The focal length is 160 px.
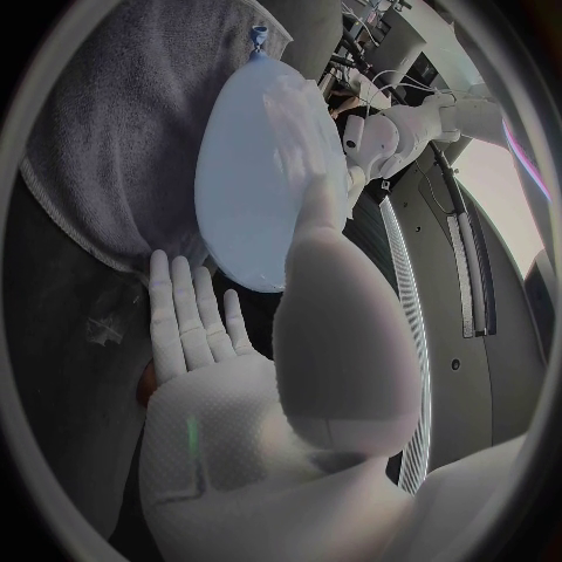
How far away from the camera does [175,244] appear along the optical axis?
0.555 feet

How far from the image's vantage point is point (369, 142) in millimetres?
233
